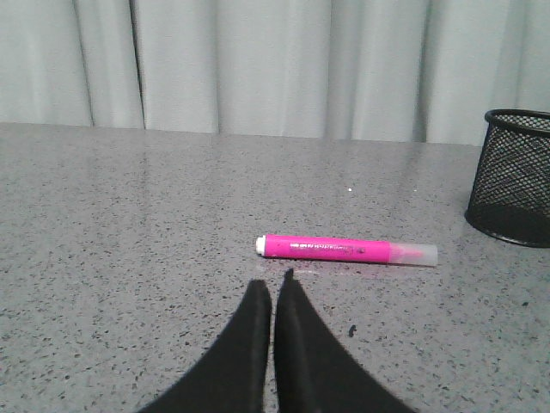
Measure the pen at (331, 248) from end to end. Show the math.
True size: about 13.2 cm
Edges: (255, 244), (436, 254)
Apparent size = sqrt((436 - 255)^2 + (254 - 244)^2) = 181 px
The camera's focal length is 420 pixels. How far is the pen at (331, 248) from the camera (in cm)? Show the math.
Distance from the camera = focal length * true size / apparent size = 420 * 13.2 / 181 = 30.6 cm
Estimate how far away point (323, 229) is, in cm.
36.0
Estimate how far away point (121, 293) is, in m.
0.264
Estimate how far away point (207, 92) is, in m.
0.599
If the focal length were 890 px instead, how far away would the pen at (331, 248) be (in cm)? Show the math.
Distance from the camera = focal length * true size / apparent size = 890 * 13.2 / 181 = 64.9 cm
